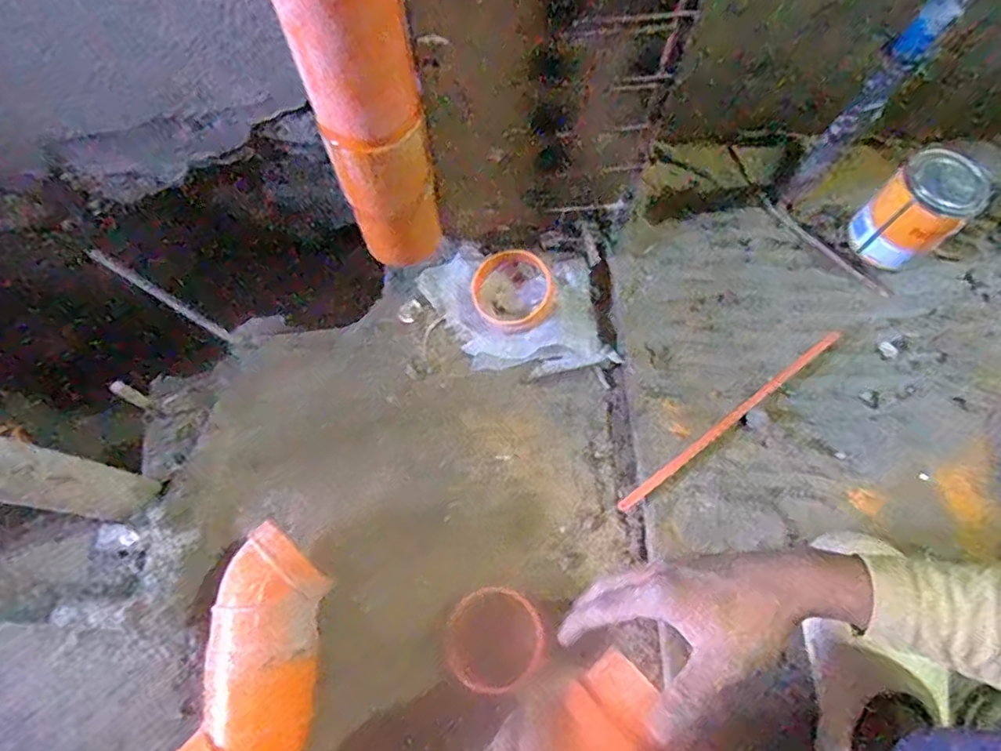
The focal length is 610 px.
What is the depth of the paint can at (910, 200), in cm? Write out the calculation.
Edges: (865, 262), (972, 157)
Real size ≈ 16.1 cm
Size in the image = √((972 − 865)² + (262 − 157)²) = 150 px
Distance from the camera = focal length × real size ÷ size in the image = 610 × 16.1 ÷ 150 = 65.5 cm
